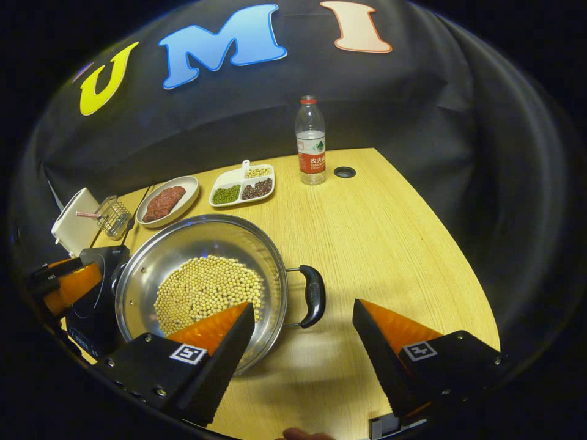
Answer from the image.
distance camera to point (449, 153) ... 48 centimeters
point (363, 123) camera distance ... 49 centimeters
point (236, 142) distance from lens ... 52 centimeters
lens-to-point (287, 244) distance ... 32 centimeters
